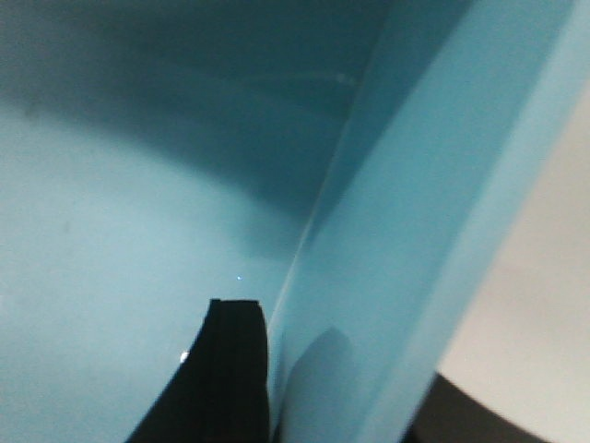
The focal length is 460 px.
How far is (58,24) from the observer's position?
0.498 ft

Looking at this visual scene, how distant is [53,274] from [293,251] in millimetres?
93

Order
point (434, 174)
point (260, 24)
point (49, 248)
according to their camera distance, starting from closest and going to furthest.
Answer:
1. point (434, 174)
2. point (260, 24)
3. point (49, 248)

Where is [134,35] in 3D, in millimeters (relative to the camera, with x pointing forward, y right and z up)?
(152, -53, 57)

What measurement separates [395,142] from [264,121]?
0.08m

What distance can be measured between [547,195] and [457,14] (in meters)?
0.10

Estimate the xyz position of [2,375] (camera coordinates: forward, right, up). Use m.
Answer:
(0.177, -0.113, -0.065)

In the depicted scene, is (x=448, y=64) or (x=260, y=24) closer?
(x=448, y=64)

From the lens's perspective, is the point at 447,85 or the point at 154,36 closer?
the point at 447,85

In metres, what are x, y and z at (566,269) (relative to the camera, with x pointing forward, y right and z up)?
(0.153, 0.091, -0.021)

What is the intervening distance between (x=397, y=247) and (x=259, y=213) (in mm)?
106

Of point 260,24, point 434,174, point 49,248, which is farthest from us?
point 49,248

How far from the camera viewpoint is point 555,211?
14.8cm

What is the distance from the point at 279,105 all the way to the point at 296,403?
0.342 ft

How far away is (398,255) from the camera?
0.207 ft

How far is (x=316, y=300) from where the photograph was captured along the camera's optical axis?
0.343 ft

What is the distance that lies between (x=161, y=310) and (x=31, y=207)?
6.1 centimetres

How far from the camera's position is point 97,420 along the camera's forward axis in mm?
180

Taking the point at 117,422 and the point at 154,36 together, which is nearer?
the point at 154,36

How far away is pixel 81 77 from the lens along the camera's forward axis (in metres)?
0.16

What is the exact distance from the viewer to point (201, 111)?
15.9cm

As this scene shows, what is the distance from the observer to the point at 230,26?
148 mm

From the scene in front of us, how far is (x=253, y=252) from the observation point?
168mm
